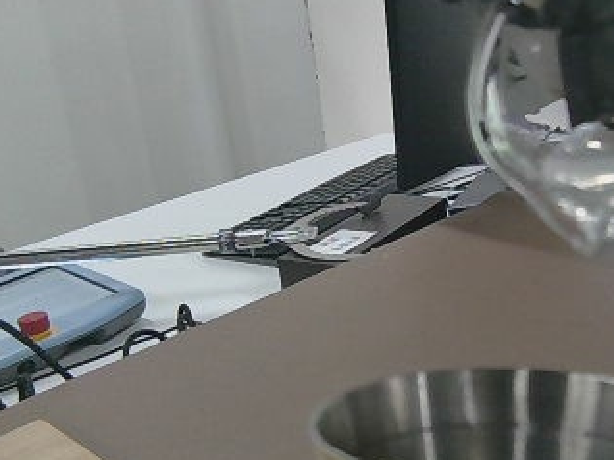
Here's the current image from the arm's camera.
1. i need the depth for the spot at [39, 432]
55 centimeters
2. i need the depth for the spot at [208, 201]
146 centimeters
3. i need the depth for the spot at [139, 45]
275 centimeters
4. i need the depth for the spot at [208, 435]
55 centimeters
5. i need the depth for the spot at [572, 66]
15 centimeters
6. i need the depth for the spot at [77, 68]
270 centimeters
